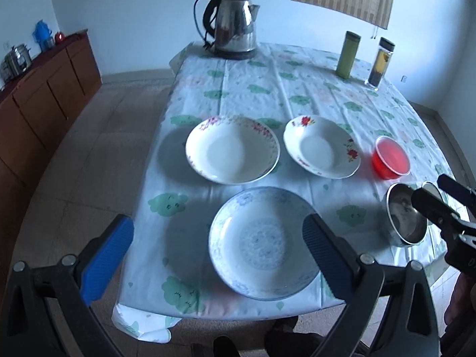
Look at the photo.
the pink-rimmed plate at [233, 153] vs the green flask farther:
green flask
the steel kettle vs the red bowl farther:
steel kettle
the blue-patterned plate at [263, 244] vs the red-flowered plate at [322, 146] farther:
red-flowered plate
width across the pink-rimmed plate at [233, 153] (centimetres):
17.6
